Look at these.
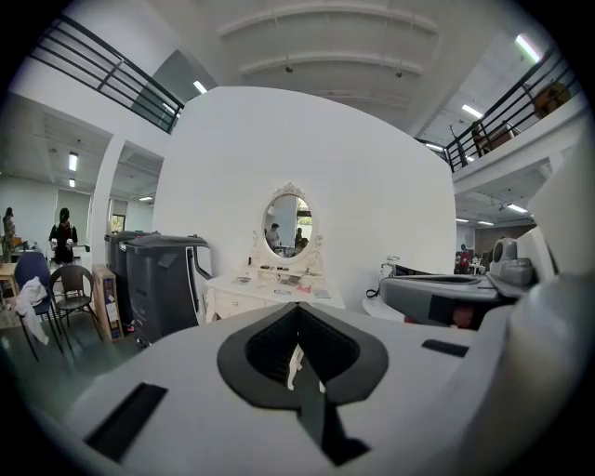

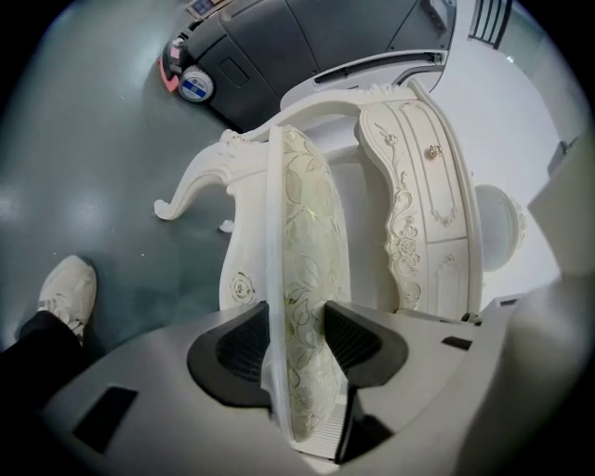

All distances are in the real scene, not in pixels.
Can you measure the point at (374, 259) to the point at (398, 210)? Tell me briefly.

Looks like 0.39 m.

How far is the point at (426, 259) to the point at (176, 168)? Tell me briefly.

0.70 m

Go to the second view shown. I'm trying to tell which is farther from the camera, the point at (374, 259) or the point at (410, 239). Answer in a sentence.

The point at (374, 259) is more distant.

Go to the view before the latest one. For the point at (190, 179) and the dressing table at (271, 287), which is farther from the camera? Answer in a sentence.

The point at (190, 179) lies farther out.

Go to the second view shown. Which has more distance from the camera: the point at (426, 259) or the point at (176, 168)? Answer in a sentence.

That's the point at (176, 168).

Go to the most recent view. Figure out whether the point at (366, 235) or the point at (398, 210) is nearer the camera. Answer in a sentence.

That's the point at (398, 210).

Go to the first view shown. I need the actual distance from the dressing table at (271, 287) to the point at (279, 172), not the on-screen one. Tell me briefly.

Best guess: 0.99 m.

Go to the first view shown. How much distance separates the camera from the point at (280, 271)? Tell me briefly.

1.12 m from the camera.

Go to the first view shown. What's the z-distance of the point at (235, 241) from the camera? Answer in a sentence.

The depth is 1.29 m.

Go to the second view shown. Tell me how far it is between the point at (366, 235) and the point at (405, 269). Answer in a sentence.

It comes to 0.38 m.

